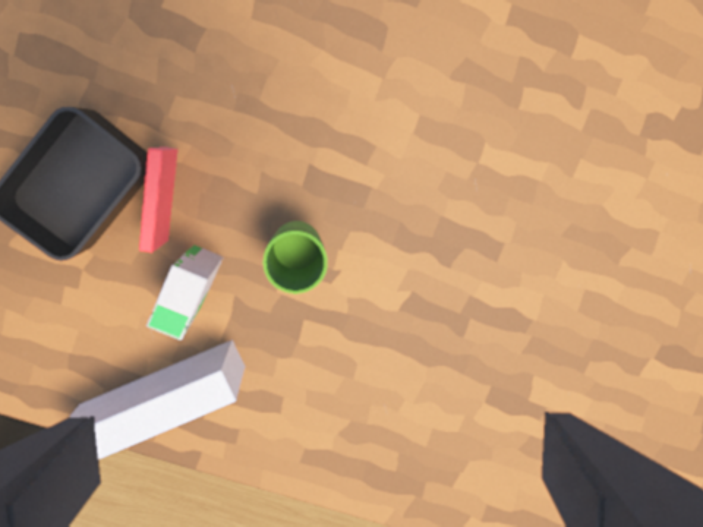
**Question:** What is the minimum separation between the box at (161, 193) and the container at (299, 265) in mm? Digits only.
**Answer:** 59

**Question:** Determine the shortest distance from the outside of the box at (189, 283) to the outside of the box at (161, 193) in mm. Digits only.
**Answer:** 14

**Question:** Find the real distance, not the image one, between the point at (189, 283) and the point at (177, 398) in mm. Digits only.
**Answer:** 67

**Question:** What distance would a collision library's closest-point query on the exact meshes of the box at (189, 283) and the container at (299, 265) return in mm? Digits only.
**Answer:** 28

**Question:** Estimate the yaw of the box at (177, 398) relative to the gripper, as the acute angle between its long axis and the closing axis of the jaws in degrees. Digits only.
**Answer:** 22

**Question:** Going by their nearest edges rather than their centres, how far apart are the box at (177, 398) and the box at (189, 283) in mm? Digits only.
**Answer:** 26

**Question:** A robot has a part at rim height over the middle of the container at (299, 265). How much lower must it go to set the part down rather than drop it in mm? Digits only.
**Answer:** 49

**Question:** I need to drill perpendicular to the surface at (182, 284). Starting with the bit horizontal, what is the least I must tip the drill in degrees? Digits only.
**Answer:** 90

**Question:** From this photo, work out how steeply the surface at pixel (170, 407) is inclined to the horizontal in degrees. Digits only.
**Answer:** 0

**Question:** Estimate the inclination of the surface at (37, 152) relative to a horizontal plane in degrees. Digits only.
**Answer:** 89

